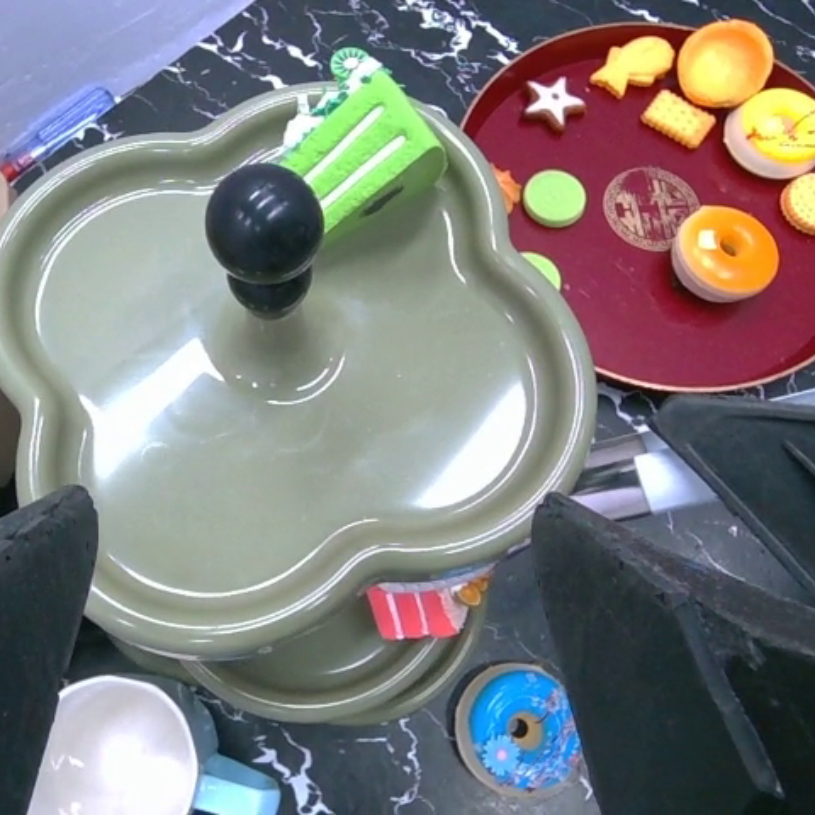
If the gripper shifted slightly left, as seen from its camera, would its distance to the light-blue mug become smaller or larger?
smaller

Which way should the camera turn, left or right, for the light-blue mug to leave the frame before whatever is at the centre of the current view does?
right

